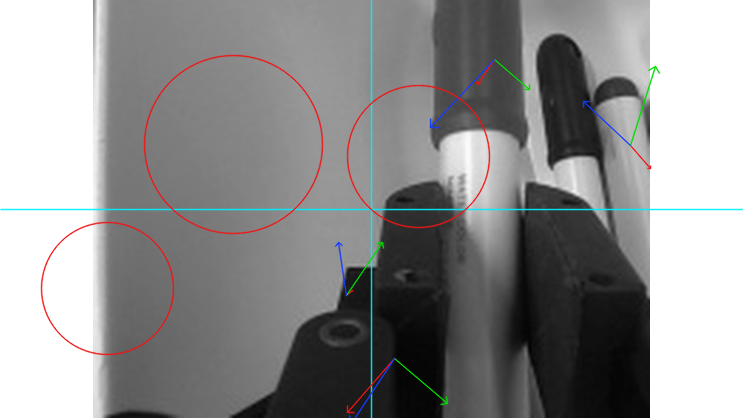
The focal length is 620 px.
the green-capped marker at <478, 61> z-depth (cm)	10.3
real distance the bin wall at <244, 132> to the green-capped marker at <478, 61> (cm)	4.7
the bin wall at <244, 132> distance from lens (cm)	12.0
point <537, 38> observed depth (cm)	20.8
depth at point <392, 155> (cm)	18.2
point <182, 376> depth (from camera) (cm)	8.9
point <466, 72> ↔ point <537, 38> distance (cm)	11.9
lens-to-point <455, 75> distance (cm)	10.4
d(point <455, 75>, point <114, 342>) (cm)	6.6
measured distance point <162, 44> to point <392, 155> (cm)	8.9
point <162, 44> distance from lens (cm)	10.4
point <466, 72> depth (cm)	10.3
